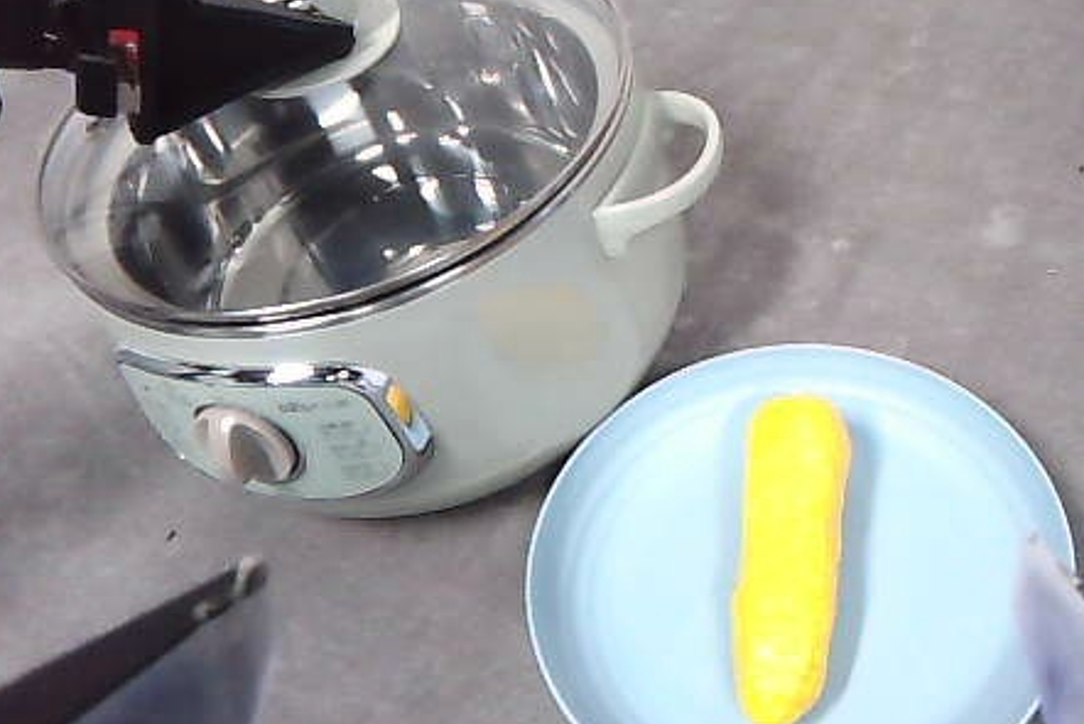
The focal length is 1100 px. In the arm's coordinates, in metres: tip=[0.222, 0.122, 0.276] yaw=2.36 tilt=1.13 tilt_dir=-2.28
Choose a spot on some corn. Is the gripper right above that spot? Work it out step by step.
Corn: pixel (800, 447)
Going straight down, the gripper lands: below the image
Gap right in the image ≈ 0.026 m
Gap up in the image ≈ 0.191 m
Image right, in the arm's axes = (cos(yaw), sin(yaw)) = (cos(2.36), sin(2.36)) = (-0.710, 0.704)
Image up, in the arm's axes = (-sin(yaw), cos(yaw)) = (-0.704, -0.710)
Move = gap right · image right + gap up · image up = 0.026 · (-0.710, 0.704) + 0.191 · (-0.704, -0.710) = (-0.153, -0.117) m
Target = tip + move = (0.222, 0.122) + (-0.153, -0.117) = (0.069, 0.005) m
Distance to move = √((-0.153)² + (-0.117)²) = 0.193 m
Lined up (within 0.02 m)? 0.193 ≥ 0.02, so no
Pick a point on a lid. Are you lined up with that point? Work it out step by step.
Lid: pixel (322, 195)
Going straight down, the gripper lands: below the image
Gap right in the image ≈ -0.187 m
Gap up in the image ≈ 0.349 m
Image right, in the arm's axes = (cos(yaw), sin(yaw)) = (cos(2.36), sin(2.36)) = (-0.710, 0.704)
Image up, in the arm's axes = (-sin(yaw), cos(yaw)) = (-0.704, -0.710)
Move = gap right · image right + gap up · image up = -0.187 · (-0.710, 0.704) + 0.349 · (-0.704, -0.710) = (-0.113, -0.379) m
Target = tip + move = (0.222, 0.122) + (-0.113, -0.379) = (0.109, -0.257) m
Distance to move = √((-0.113)² + (-0.379)²) = 0.395 m
Lined up (within 0.02 m)? 0.395 ≥ 0.02, so no
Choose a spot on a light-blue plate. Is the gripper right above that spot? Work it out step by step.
Light-blue plate: pixel (933, 693)
Going straight down, the gripper lands: below the image
Gap right in the image ≈ 0.063 m
Gap up in the image ≈ 0.111 m
Image right, in the arm's axes = (cos(yaw), sin(yaw)) = (cos(2.36), sin(2.36)) = (-0.710, 0.704)
Image up, in the arm's axes = (-sin(yaw), cos(yaw)) = (-0.704, -0.710)
Move = gap right · image right + gap up · image up = 0.063 · (-0.710, 0.704) + 0.111 · (-0.704, -0.710) = (-0.123, -0.034) m
Target = tip + move = (0.222, 0.122) + (-0.123, -0.034) = (0.099, 0.088) m
Distance to move = √((-0.123)² + (-0.034)²) = 0.128 m
Lined up (within 0.02 m)? 0.128 ≥ 0.02, so no
